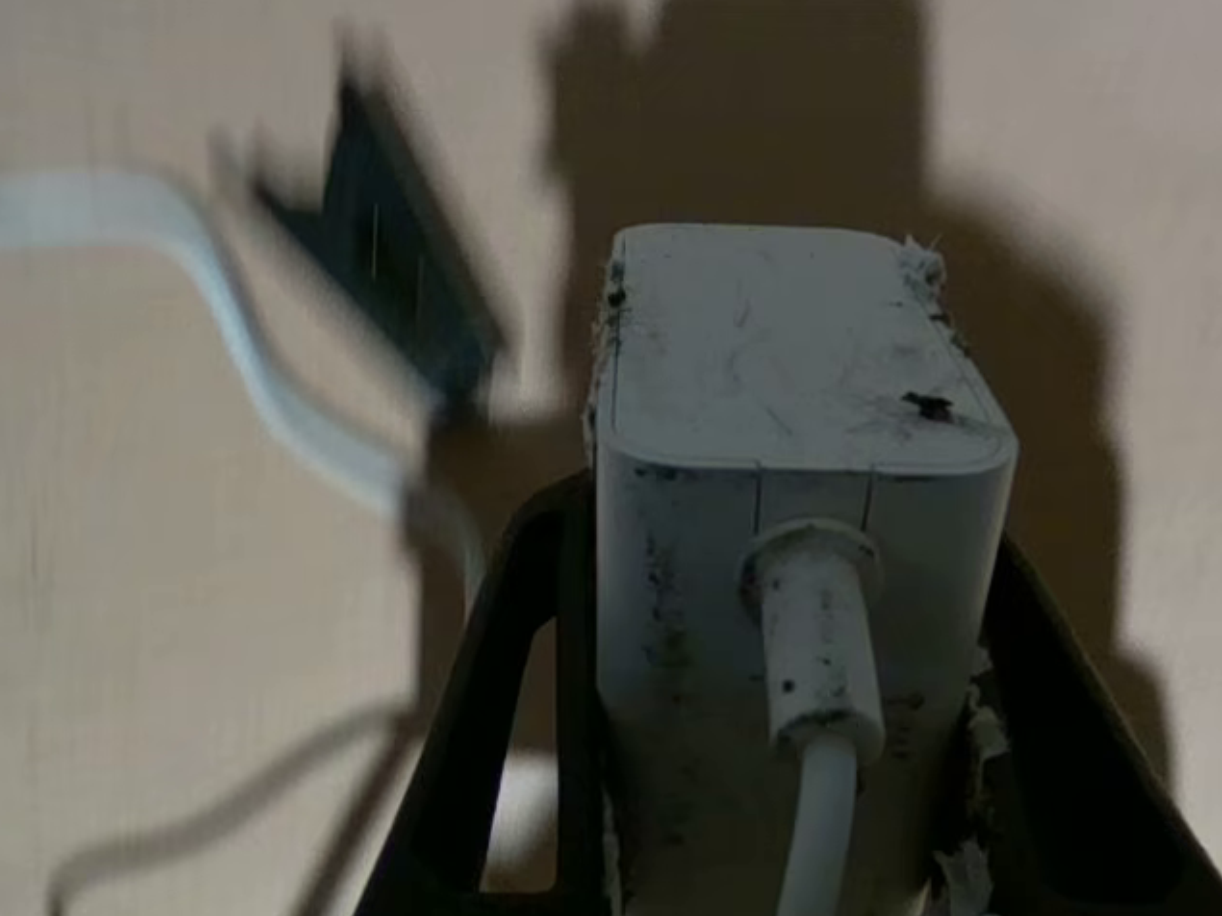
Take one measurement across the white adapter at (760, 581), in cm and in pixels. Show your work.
Actual size: about 2.9 cm
Opposite edges: (599, 581), (988, 581)
Size in pixels = 988 - 599 = 389 px
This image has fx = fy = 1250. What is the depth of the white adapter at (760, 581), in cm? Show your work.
Depth = focal length * actual size / size in pixels = 1250 * 2.9 / 389 = 9.3 cm
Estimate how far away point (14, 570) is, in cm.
22.9
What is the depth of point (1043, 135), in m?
0.213
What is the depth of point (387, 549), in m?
0.220
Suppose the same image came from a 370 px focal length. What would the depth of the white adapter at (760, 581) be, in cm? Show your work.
Depth = focal length * actual size / size in pixels = 370 * 2.9 / 389 = 2.8 cm
